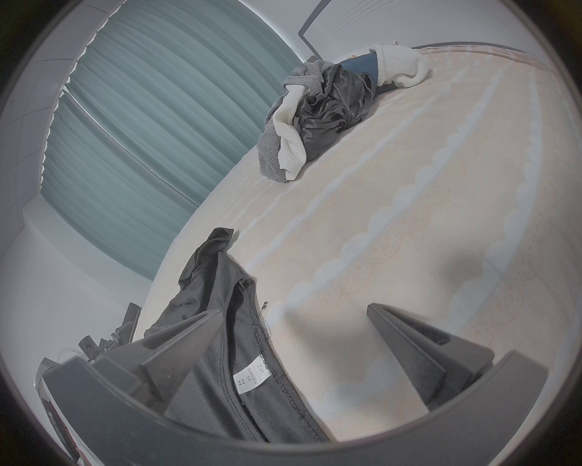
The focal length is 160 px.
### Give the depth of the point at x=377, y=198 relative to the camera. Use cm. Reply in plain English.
Looks like 12.2 cm.

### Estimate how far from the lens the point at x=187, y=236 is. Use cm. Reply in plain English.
I'd say 69.9 cm.

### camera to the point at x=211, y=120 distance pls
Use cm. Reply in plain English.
Its depth is about 111.0 cm.

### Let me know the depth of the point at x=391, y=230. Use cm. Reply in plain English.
9.9 cm, roughly.

